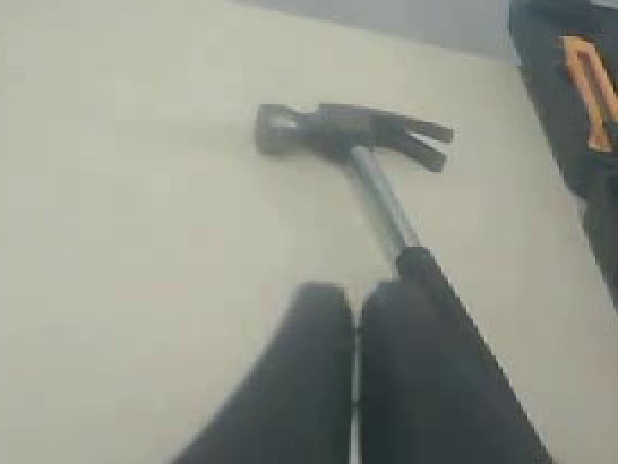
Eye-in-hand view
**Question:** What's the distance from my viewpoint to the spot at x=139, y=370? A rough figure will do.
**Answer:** approx. 373 mm

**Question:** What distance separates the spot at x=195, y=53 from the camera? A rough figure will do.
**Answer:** approx. 551 mm

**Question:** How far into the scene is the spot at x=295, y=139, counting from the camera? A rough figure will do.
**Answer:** approx. 498 mm

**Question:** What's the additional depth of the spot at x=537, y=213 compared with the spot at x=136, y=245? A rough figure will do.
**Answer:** approx. 77 mm

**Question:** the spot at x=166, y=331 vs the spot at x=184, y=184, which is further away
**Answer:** the spot at x=184, y=184

